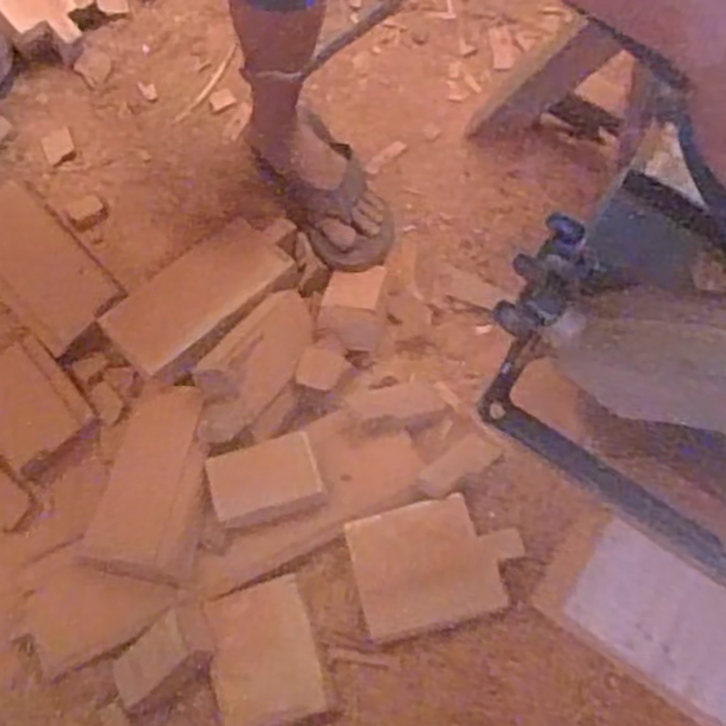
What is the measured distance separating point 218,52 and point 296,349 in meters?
0.495

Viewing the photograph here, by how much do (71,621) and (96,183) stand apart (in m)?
0.577

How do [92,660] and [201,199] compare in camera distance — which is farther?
[201,199]

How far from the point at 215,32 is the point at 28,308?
501 mm

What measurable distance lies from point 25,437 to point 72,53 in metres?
0.557

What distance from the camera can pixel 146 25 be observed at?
1200mm

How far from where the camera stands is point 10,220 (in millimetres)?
1092

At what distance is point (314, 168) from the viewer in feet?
3.797

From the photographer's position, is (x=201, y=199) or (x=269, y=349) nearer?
(x=269, y=349)

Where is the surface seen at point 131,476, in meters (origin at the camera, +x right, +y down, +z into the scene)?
(-0.282, 0.138, 1.005)

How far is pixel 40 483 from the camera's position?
1.044m

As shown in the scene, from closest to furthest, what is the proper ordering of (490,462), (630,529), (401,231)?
(630,529) < (490,462) < (401,231)

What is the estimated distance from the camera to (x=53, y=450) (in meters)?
1.051

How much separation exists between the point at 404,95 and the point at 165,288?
0.463 meters

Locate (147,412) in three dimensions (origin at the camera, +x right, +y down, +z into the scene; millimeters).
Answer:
(-266, 61, 1020)

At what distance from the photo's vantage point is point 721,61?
0.729 feet

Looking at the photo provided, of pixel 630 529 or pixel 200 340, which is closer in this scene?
pixel 630 529

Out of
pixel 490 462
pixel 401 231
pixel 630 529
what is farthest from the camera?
pixel 401 231

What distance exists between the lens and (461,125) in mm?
1225

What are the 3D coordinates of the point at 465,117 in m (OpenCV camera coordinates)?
(0.145, -0.357, 1.236)

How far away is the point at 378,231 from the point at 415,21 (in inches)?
15.29

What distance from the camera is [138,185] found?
3.761 ft

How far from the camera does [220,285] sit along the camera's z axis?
3.541 feet
